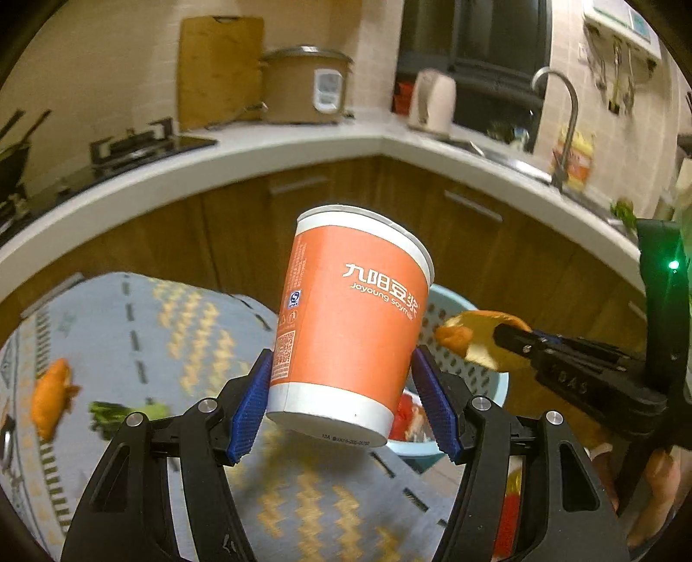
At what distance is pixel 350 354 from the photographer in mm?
94

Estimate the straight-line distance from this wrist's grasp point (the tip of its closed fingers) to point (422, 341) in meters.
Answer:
0.348

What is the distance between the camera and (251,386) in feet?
0.273

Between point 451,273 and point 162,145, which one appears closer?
point 162,145

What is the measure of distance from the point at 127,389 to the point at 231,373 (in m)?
0.101

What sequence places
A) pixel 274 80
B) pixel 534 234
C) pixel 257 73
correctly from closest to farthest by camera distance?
pixel 534 234
pixel 274 80
pixel 257 73

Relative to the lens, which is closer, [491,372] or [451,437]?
[451,437]

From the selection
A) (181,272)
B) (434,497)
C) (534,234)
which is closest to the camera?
(434,497)

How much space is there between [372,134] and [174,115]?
65.4cm

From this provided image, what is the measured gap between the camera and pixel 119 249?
11.07 inches

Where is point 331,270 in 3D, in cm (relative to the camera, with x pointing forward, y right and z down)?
(10.9, -0.6, -0.7)

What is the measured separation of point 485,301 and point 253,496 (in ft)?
2.037

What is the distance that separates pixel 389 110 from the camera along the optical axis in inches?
41.79

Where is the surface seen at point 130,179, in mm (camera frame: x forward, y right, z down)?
(254, -296, -148)

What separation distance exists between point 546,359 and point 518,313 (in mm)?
531

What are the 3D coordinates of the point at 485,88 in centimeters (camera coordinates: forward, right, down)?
(75.1, 57.3, -81.2)

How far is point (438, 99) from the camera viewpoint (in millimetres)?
671

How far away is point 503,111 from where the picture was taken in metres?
0.752

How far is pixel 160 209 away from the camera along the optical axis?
1.017ft

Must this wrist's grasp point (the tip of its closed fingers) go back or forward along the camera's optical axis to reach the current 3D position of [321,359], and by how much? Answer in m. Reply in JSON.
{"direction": "back", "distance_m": 0.039}

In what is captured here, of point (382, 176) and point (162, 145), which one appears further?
point (382, 176)

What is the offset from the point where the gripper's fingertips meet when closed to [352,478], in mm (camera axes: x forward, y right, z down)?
(13, 4, 92)

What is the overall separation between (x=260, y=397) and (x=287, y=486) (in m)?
0.098

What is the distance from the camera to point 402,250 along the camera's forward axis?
0.390ft

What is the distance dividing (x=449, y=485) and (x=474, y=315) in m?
0.847

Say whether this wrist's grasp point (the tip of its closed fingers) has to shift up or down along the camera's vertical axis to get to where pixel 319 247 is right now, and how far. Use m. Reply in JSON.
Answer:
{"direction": "up", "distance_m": 0.052}

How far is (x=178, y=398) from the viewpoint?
16.3cm
